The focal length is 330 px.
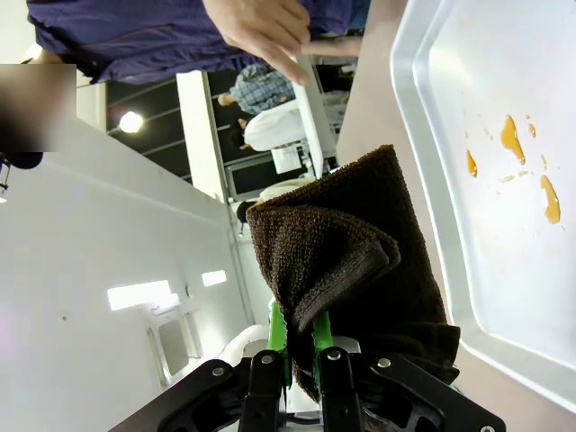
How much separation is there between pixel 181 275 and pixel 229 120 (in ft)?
9.68

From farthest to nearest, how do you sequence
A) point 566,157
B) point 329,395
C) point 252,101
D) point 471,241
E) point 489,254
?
point 252,101 > point 471,241 > point 489,254 > point 566,157 > point 329,395

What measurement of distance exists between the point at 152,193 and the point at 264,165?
8.111 ft

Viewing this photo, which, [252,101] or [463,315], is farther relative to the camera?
[252,101]

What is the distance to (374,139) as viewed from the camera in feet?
2.09

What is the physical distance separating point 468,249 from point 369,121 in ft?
1.26

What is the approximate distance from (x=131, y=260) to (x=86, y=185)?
0.80 meters

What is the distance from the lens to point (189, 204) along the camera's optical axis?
4.36m

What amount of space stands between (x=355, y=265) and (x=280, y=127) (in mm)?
3599

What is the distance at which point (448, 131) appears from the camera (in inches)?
12.44

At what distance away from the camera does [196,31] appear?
20.05 inches

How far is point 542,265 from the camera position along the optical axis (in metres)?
0.20

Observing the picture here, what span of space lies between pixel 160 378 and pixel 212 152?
12.329 feet

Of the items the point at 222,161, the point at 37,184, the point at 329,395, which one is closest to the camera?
the point at 329,395

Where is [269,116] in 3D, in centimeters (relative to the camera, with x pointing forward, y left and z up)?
(353.3, 24.0, 119.7)

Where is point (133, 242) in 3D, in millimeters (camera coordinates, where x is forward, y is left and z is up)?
(2833, 1477, -179)

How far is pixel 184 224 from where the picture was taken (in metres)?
4.09

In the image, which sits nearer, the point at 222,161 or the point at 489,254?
the point at 489,254

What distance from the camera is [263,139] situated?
361.6cm

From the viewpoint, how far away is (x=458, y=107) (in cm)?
28.0

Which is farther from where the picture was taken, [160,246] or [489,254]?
[160,246]

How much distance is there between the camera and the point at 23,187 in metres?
1.61

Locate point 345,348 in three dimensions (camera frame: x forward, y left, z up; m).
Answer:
(0.105, -0.018, -0.043)
